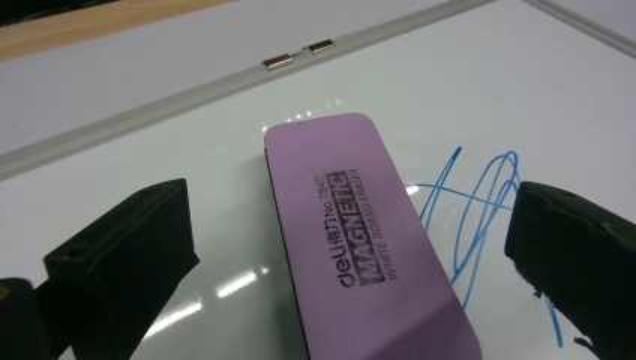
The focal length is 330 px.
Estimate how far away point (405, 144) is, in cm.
18.0
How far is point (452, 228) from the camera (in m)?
0.151
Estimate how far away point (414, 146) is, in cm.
17.9
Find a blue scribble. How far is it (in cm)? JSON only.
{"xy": [500, 180], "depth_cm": 16.7}
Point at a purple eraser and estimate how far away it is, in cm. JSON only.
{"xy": [380, 308], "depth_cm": 10.2}
